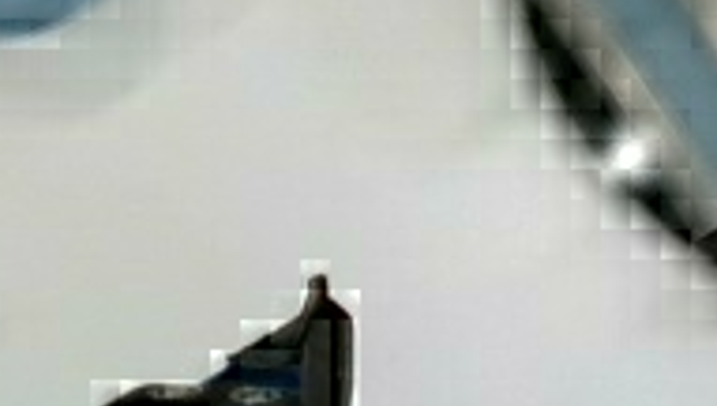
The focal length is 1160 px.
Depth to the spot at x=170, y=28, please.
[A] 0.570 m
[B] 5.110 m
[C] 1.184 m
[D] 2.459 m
[A] 0.570 m
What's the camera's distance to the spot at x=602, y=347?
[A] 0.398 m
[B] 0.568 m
[B] 0.568 m
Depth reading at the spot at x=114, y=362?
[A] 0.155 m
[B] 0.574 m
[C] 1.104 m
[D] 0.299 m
[B] 0.574 m
